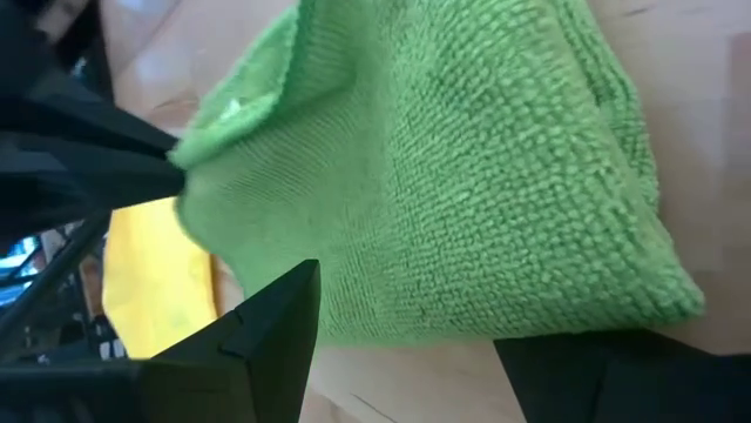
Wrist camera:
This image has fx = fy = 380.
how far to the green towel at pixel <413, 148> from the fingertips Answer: Approximately 0.037 metres.
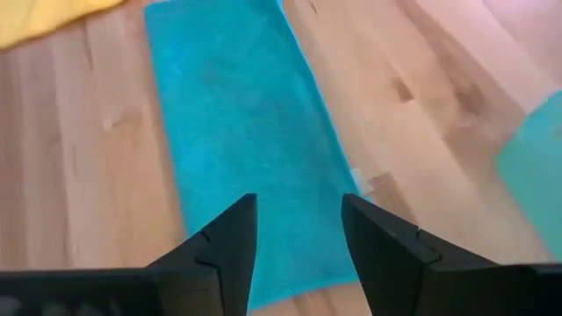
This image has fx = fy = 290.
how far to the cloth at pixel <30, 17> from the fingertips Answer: Approximately 0.435 metres.
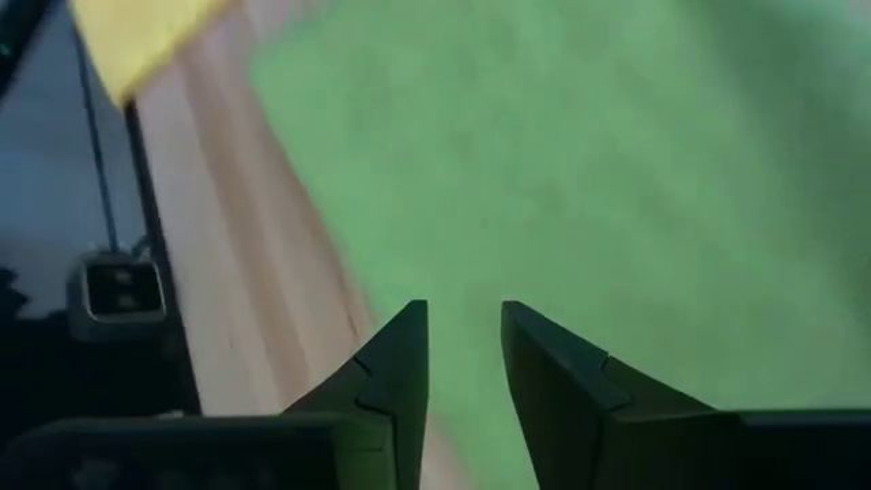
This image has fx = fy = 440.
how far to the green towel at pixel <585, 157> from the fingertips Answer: Approximately 0.093 metres.
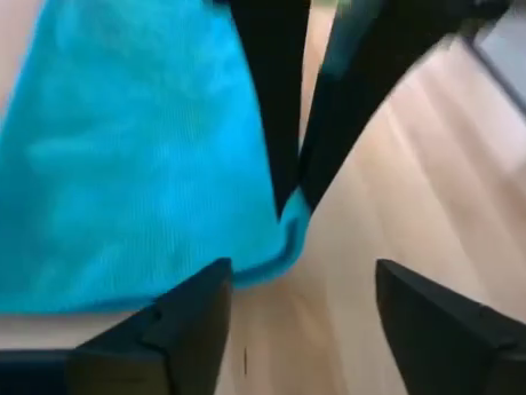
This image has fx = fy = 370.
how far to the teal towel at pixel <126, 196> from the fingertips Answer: Approximately 0.096 metres.
